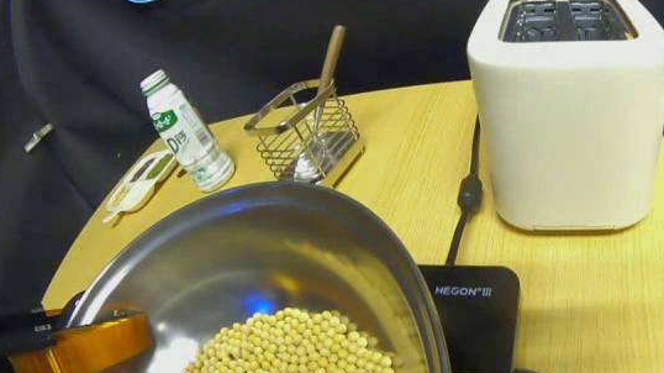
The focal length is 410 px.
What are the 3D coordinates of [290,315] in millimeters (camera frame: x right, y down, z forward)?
(-32, 90, 244)

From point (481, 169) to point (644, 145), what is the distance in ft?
0.61

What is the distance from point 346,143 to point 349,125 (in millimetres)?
24

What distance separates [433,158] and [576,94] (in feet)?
0.78

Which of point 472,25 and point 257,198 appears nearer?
point 257,198

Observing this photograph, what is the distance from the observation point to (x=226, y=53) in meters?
0.79

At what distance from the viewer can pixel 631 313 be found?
178 millimetres

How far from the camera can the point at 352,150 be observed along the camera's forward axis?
455 mm

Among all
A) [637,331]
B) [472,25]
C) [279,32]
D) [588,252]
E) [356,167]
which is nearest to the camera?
[637,331]

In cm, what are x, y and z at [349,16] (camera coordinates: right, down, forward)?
(0.4, -33.5, 64.7)

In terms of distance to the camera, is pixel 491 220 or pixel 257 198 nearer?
pixel 257 198

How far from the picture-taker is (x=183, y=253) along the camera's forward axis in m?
0.26

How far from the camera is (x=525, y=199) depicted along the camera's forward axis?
24.3cm

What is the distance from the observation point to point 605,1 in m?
0.24

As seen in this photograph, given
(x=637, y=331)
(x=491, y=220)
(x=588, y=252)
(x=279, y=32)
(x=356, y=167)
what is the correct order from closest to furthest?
(x=637, y=331) → (x=588, y=252) → (x=491, y=220) → (x=356, y=167) → (x=279, y=32)

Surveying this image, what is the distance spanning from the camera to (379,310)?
0.19 m

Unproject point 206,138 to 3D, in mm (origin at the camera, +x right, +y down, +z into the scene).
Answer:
(-187, -77, 549)

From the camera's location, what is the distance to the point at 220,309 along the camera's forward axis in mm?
263

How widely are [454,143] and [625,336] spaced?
0.29 meters

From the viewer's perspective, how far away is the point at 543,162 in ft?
0.70

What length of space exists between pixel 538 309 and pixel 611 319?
49mm

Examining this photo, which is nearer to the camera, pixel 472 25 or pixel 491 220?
pixel 491 220

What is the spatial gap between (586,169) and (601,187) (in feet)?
0.07
